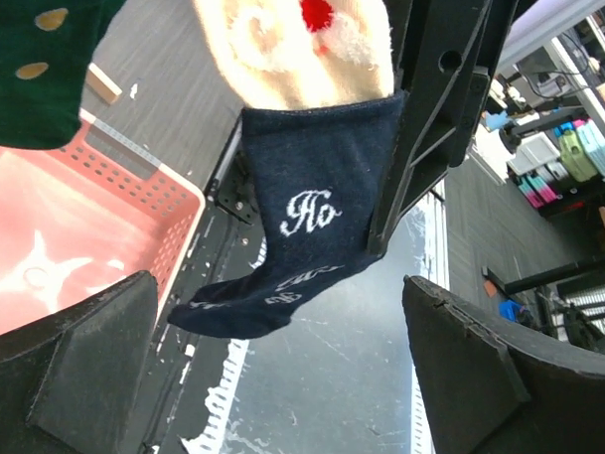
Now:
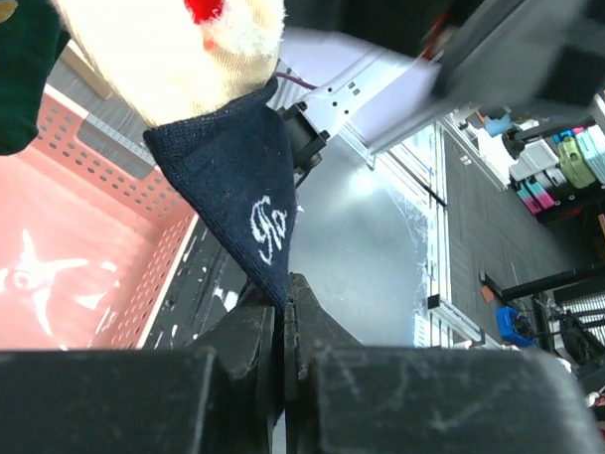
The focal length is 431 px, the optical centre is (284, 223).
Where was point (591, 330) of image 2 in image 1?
[595, 322]
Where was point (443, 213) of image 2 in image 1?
[441, 207]
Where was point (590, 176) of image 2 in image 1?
[592, 169]
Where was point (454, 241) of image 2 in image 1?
[456, 236]
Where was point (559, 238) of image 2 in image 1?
[562, 232]
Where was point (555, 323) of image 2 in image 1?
[559, 316]
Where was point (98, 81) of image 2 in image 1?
[103, 87]
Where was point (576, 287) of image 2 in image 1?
[579, 280]
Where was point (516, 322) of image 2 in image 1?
[519, 316]
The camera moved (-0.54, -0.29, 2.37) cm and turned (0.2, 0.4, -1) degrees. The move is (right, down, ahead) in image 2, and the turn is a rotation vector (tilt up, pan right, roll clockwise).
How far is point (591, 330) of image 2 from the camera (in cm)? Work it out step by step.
Match in image 1: (595, 322)
Lens distortion: small
Corrected for the turn = (595, 322) rotated by (-0.2, -0.4, 1) degrees = (589, 328)
Disparity in x = 589 - 591 = -2 px, too small to triangulate
Depth ~ 384.0 cm
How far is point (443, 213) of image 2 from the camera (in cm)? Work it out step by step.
Match in image 1: (441, 207)
Lens distortion: small
Corrected for the turn = (441, 207) rotated by (-0.2, -0.4, 1) degrees = (438, 211)
Disparity in x = 438 - 443 = -5 px, too small to triangulate
Depth ~ 109.0 cm
